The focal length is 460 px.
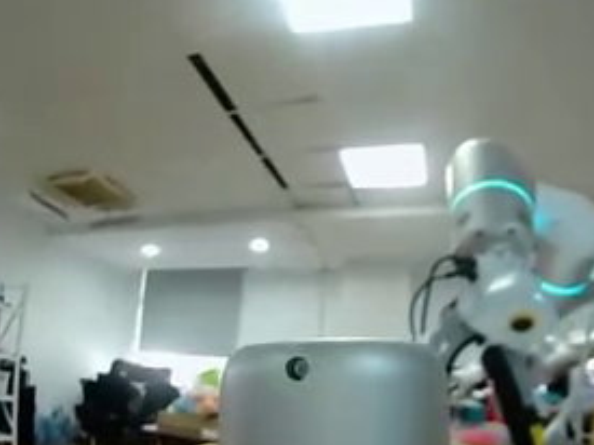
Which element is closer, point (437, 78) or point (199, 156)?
point (437, 78)

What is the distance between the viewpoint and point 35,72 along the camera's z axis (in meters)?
2.44

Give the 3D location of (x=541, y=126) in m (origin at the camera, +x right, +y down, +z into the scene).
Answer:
(1.627, -0.680, 2.737)

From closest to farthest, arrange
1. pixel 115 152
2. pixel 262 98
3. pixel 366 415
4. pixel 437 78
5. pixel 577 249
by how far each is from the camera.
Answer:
pixel 366 415 → pixel 577 249 → pixel 437 78 → pixel 262 98 → pixel 115 152

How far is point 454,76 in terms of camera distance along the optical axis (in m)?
2.43

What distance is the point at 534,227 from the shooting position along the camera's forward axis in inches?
19.93

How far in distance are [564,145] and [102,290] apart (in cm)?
535.6

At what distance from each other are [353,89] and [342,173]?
3.479 feet

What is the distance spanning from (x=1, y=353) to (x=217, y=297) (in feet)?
8.48

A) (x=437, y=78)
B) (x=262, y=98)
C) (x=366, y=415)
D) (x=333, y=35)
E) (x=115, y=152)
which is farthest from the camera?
(x=115, y=152)

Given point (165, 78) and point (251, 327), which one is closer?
point (165, 78)

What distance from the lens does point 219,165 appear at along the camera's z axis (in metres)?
3.60

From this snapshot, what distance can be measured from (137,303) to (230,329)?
1463 millimetres

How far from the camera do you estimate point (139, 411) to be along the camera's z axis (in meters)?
4.64

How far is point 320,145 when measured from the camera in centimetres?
324.6

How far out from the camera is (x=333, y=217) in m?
4.19

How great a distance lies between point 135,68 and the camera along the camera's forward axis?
8.161 feet

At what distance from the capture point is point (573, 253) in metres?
0.51

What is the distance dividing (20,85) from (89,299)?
340.4 centimetres

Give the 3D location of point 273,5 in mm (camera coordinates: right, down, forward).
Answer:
(-135, -1055, 2051)

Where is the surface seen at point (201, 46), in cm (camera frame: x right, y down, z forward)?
(-52.8, -95.4, 232.3)

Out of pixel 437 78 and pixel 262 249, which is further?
pixel 262 249

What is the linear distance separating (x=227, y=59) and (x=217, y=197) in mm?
1895
